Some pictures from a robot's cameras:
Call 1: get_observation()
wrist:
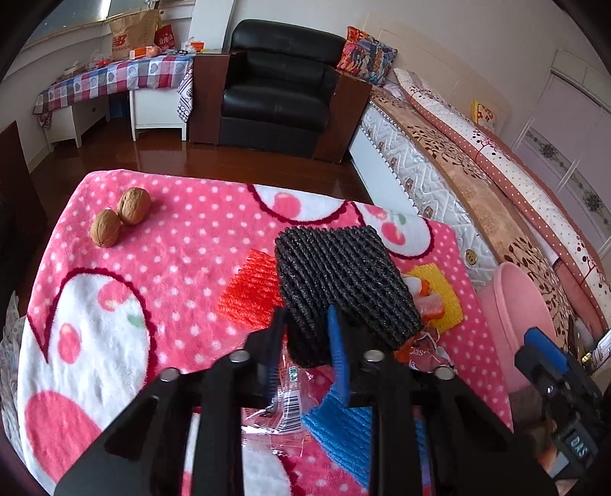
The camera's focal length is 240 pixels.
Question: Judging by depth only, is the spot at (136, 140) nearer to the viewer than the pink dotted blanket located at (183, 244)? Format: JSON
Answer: {"estimate": false}

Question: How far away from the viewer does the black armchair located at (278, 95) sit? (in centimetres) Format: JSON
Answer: {"estimate_cm": 100.2}

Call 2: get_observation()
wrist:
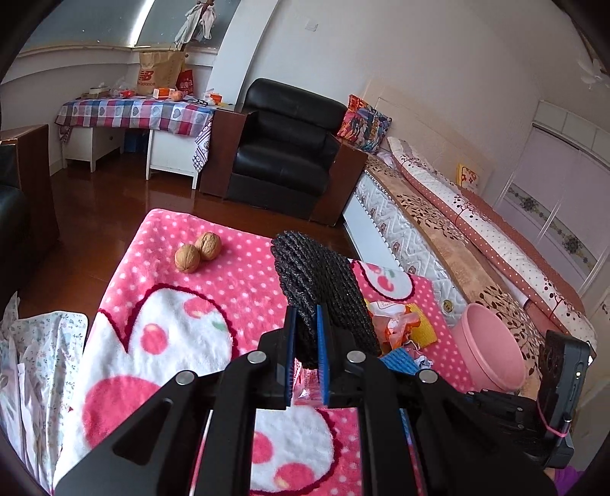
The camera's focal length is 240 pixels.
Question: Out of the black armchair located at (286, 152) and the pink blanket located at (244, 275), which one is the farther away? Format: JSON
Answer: {"estimate": "black armchair"}

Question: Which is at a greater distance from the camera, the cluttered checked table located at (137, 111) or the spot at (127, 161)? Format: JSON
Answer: {"estimate": "spot at (127, 161)"}

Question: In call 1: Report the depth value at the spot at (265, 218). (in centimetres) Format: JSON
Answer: {"estimate_cm": 23.2}

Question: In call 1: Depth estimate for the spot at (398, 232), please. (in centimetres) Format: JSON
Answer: {"estimate_cm": 27.7}

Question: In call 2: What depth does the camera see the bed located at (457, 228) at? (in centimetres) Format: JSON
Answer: {"estimate_cm": 89.4}

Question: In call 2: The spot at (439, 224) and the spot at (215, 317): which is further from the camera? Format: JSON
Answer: {"estimate": "spot at (439, 224)"}

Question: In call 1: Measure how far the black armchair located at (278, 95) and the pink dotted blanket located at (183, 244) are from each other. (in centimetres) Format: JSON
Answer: {"estimate_cm": 113.0}

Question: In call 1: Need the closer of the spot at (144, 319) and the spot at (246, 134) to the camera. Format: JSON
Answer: {"estimate": "spot at (144, 319)"}

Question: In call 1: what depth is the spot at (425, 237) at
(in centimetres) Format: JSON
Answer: {"estimate_cm": 28.8}

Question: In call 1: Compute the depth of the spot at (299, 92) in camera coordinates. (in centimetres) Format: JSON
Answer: {"estimate_cm": 107.8}

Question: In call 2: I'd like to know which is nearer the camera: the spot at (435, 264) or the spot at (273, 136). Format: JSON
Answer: {"estimate": "spot at (435, 264)"}

